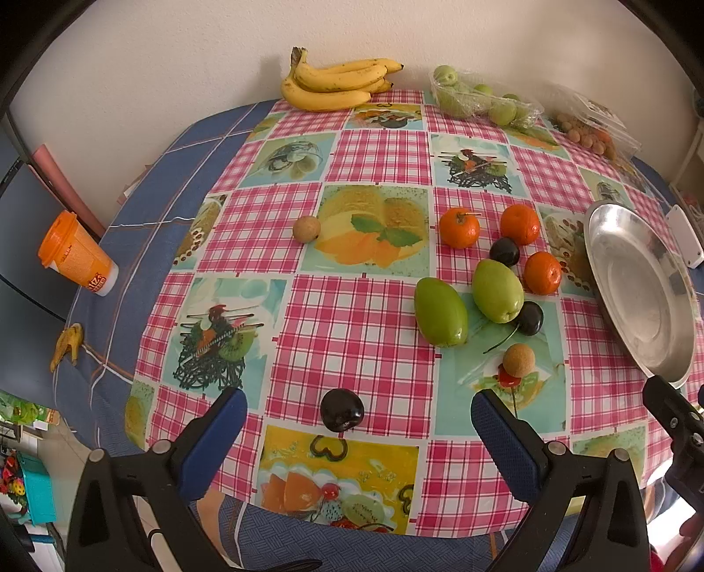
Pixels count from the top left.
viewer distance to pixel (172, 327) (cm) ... 22.7
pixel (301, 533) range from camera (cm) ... 14.4
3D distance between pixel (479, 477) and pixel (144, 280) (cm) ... 40.3
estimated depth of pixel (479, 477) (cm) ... 14.9
